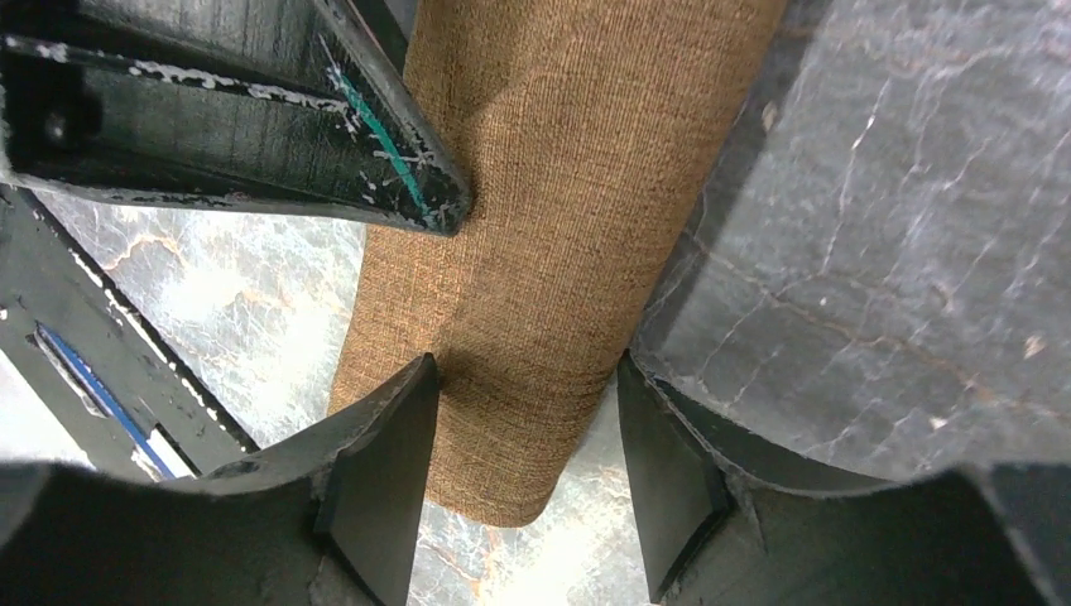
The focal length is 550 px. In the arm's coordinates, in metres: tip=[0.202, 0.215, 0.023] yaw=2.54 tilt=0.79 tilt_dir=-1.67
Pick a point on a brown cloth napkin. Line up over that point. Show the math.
Brown cloth napkin: pixel (577, 94)
Going straight down, the gripper lands at: (526, 366)
Offset right in the picture: about 0.018 m
Offset up in the picture: about 0.068 m
Picture right, in the arm's axes = (cos(yaw), sin(yaw)) = (cos(2.54), sin(2.54)) = (-0.824, 0.566)
Picture up, in the arm's axes = (-sin(yaw), cos(yaw)) = (-0.566, -0.824)
Move = offset right * picture right + offset up * picture up = 0.018 * (-0.824, 0.566) + 0.068 * (-0.566, -0.824) = (-0.053, -0.046) m
Target = tip + move = (0.202, 0.215) + (-0.053, -0.046) = (0.149, 0.169) m
Length of the move = sqrt((-0.053)^2 + (-0.046)^2) = 0.070 m
Lined up already (within 0.02 m)? 0.070 >= 0.02, so no
